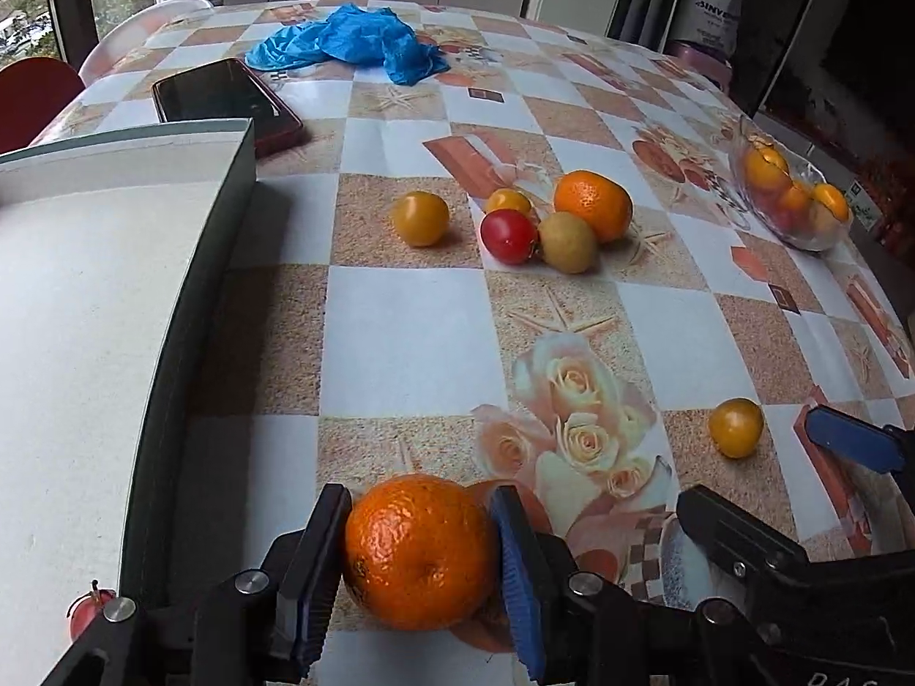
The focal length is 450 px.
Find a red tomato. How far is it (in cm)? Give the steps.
Position in the image: (507, 233)
Opposite edges: (479, 228), (534, 244)
Apparent size = sqrt((534 - 479)^2 + (244 - 228)^2) = 57 px
Actual size: about 2.3 cm
Depth = focal length * actual size / apparent size = 450 * 2.3 / 57 = 18.2 cm
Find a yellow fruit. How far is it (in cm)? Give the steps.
Position in the image: (417, 213)
Opposite edges: (391, 219), (449, 219)
Apparent size = 449 - 391 = 58 px
Actual size: about 2.3 cm
Depth = focal length * actual size / apparent size = 450 * 2.3 / 58 = 17.8 cm
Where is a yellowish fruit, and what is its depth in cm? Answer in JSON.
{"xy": [735, 424], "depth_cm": 13.9}
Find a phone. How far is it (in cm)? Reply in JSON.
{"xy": [214, 91], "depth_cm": 23.8}
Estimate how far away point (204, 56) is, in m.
0.296
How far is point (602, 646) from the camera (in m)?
0.061
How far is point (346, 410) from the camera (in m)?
0.143
